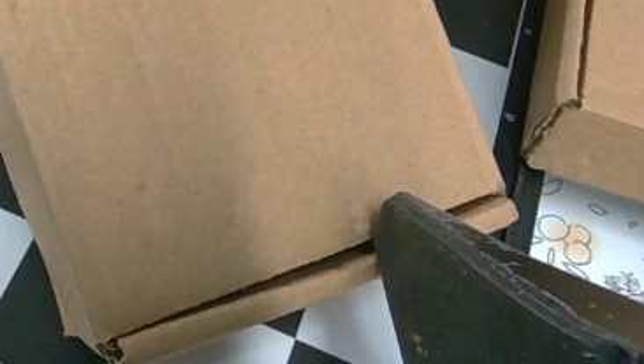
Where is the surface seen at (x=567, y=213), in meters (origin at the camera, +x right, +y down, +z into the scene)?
(0.074, 0.009, 0.259)

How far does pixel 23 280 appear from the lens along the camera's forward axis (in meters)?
0.183

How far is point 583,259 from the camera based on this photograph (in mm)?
254

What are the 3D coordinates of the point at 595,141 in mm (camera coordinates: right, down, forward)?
(71, -12, 222)

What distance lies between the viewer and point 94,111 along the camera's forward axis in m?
0.136

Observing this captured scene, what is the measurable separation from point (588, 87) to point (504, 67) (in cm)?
3.8

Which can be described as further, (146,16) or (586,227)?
(586,227)

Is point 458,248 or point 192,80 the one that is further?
point 192,80

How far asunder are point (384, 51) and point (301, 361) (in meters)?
0.082

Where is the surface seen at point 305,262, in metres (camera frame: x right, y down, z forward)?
(-0.004, 0.015, 0.147)

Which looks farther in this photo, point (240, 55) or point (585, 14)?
point (585, 14)

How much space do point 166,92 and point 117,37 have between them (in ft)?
0.046

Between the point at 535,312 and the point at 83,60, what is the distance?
0.087 metres

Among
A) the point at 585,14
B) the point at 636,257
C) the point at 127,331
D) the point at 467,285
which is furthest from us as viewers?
the point at 636,257

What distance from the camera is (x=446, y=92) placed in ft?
0.526

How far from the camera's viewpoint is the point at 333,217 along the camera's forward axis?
0.490ft

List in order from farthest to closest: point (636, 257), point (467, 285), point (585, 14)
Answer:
point (636, 257)
point (585, 14)
point (467, 285)

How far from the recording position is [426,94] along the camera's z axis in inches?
6.25

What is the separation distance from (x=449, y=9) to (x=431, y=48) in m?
0.104

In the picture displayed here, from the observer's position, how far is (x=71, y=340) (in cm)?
18.1

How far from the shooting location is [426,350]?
0.431ft

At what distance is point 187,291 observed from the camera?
0.139 metres

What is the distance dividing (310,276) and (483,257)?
4.4cm
